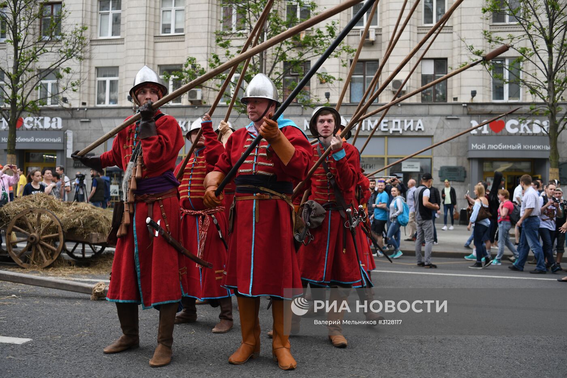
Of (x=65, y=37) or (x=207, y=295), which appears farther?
(x=65, y=37)

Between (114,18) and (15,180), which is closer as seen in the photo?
(15,180)

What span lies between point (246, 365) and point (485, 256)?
8.52 meters

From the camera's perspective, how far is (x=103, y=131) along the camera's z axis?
25109mm

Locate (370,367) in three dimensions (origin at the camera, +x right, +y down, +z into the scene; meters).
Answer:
(0.65, 1.34, 4.11)

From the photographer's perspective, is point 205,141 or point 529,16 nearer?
point 205,141

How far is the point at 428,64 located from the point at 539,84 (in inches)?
210

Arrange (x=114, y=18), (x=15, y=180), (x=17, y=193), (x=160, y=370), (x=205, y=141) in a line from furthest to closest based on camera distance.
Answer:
(x=114, y=18) > (x=17, y=193) > (x=15, y=180) > (x=205, y=141) > (x=160, y=370)

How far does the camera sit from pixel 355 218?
5.18 m

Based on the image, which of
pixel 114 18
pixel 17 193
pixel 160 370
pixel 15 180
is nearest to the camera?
pixel 160 370

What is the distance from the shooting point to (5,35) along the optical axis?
82.4 ft

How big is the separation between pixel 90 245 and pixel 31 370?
18.0 ft

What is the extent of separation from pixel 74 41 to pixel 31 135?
8.26 m

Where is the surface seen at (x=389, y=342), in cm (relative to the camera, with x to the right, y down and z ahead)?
(95, 137, 488)

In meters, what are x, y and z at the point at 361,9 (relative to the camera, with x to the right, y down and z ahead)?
(0.49, -1.12, 3.41)

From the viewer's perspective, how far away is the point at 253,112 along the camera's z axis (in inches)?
166

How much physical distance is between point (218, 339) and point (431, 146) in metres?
3.53

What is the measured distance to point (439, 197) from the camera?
37.7 ft

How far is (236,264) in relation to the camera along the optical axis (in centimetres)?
424

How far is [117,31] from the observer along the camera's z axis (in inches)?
1004

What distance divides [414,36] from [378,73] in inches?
722

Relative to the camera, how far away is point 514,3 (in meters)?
17.2

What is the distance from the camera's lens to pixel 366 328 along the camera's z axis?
17.8 ft
